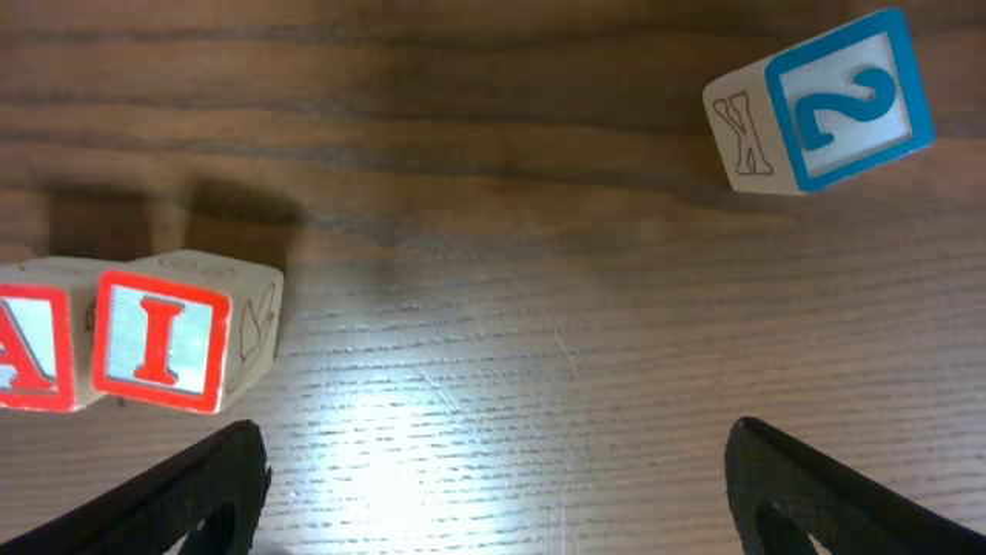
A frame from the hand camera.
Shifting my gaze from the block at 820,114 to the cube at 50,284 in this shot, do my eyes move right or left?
left

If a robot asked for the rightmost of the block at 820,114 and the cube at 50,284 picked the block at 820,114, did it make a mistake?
no

